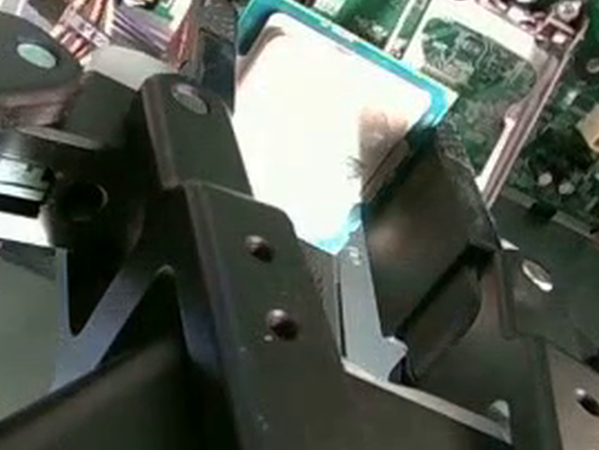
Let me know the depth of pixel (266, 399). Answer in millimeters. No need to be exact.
About 72 millimetres.
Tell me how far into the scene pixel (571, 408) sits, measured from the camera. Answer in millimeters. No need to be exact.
About 95 millimetres.
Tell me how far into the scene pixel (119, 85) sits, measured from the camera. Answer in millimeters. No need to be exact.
About 117 millimetres.
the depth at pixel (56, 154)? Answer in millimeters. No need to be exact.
About 103 millimetres.
